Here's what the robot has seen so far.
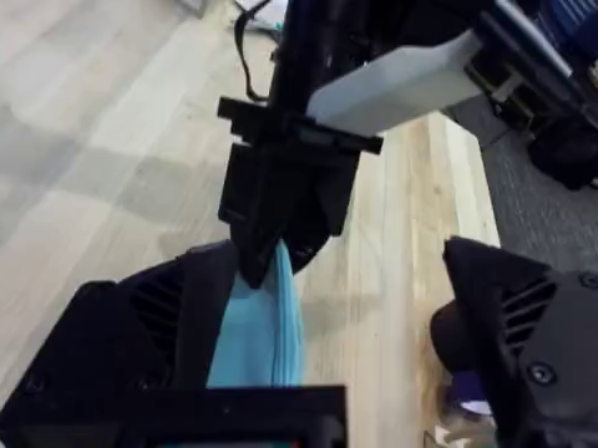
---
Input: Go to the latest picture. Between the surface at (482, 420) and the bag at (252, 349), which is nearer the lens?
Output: bag at (252, 349)
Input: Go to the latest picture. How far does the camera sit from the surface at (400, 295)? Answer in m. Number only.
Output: 0.506
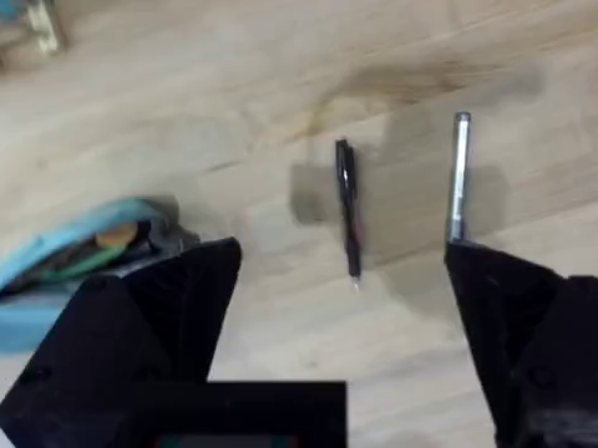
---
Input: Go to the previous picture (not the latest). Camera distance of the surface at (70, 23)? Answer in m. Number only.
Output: 0.493
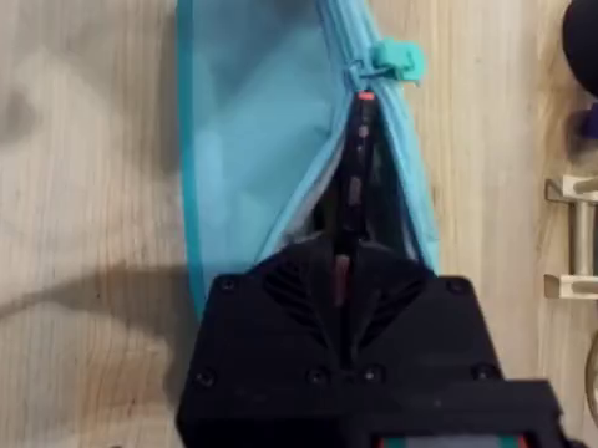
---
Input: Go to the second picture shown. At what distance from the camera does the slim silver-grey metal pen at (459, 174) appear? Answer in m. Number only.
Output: 0.403
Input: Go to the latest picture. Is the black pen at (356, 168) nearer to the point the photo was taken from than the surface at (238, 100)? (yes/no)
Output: Yes
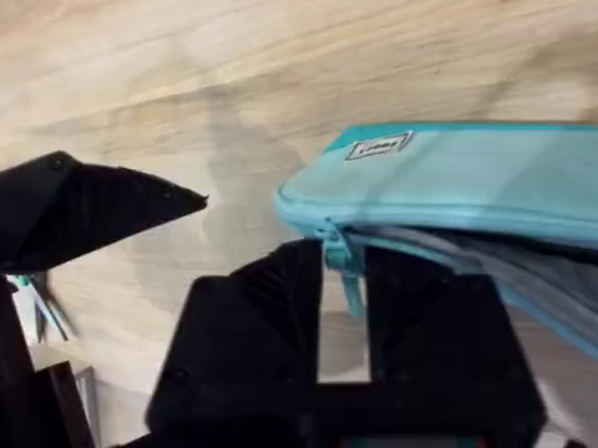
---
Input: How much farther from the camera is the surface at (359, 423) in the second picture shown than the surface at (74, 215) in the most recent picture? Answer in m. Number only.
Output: 0.238
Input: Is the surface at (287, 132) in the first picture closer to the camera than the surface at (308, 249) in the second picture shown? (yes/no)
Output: Yes
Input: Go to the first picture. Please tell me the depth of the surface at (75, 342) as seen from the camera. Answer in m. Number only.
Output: 0.126
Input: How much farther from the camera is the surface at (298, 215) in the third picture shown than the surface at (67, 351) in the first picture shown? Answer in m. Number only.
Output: 0.067
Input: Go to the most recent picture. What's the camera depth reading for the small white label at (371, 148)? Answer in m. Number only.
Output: 0.240
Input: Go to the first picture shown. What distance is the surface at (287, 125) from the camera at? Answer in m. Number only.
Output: 0.264
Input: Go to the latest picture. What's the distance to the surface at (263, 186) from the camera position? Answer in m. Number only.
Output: 0.336
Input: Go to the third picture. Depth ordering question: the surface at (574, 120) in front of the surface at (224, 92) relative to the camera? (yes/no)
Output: No
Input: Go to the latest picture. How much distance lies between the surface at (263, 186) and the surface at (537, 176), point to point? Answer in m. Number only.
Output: 0.194
